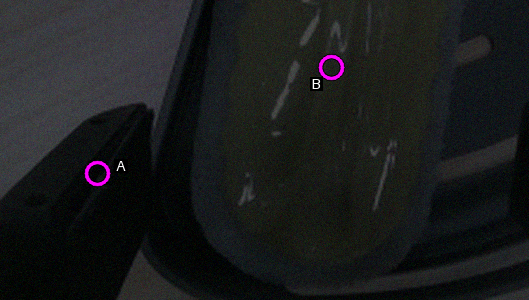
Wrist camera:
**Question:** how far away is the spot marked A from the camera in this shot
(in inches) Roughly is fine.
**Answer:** around 3 inches

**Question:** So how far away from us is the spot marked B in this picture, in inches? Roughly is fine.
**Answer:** around 6 inches

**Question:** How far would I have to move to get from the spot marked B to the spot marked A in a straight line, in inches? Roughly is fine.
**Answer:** around 3 inches

